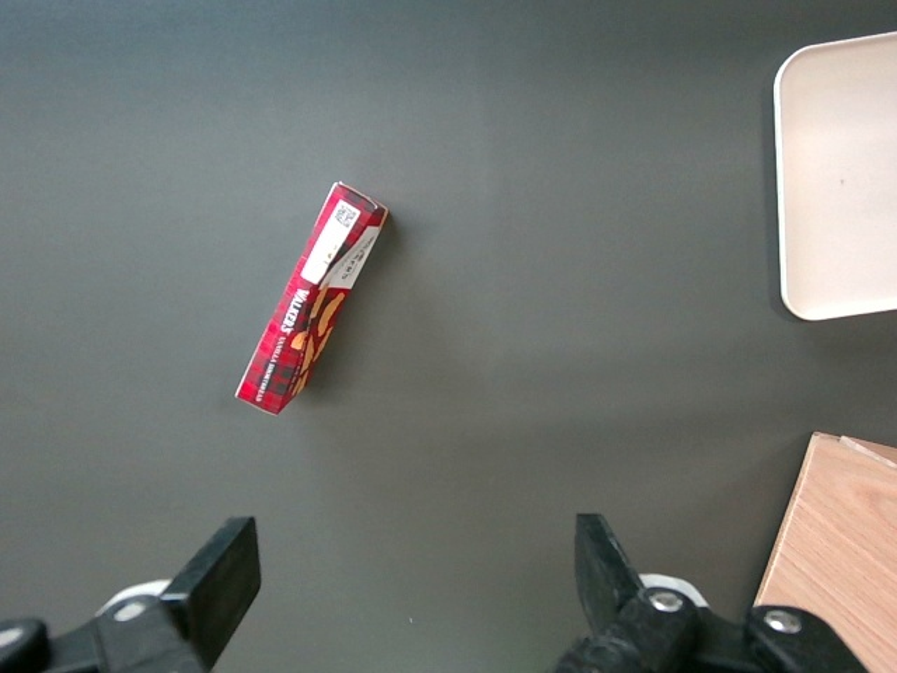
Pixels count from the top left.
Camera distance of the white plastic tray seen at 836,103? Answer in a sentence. The distance from the camera to the white plastic tray seen at 836,103 is 20.9 in.
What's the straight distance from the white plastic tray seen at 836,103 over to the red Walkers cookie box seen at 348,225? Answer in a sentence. The 3D distance between the white plastic tray seen at 836,103 and the red Walkers cookie box seen at 348,225 comes to 19.2 in.
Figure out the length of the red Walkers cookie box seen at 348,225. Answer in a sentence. The true length of the red Walkers cookie box seen at 348,225, not its pixel size, is 8.2 in.
